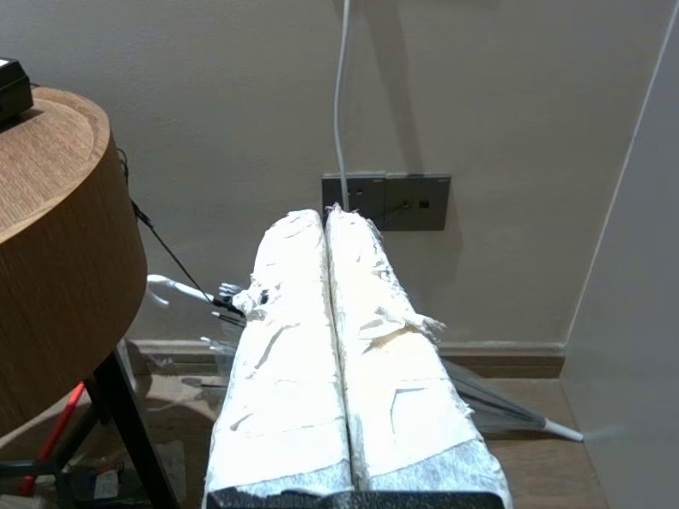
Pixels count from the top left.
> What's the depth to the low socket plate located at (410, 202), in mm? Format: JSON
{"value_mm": 785}
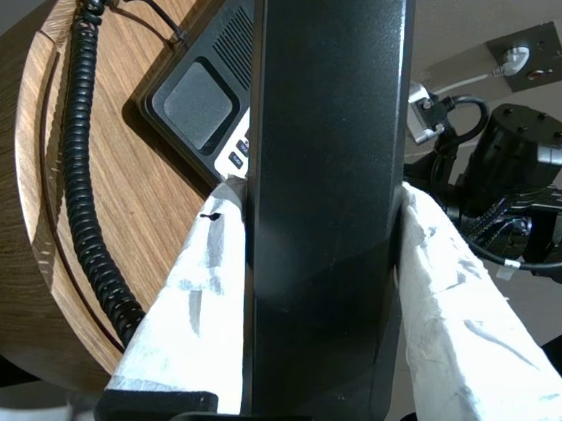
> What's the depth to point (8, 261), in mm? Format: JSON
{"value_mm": 290}
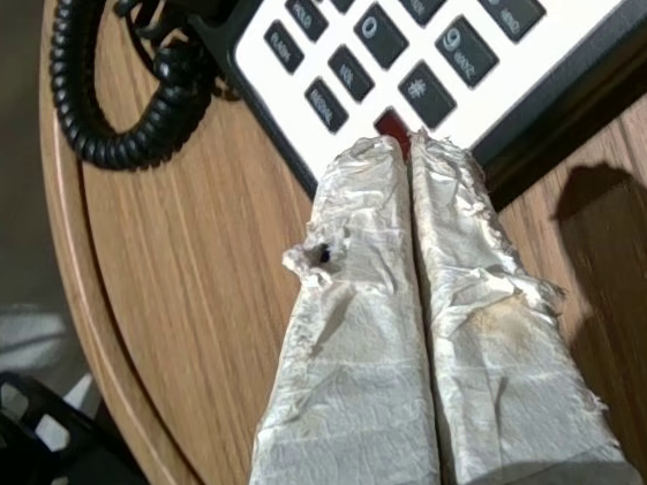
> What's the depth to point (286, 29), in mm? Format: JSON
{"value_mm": 206}
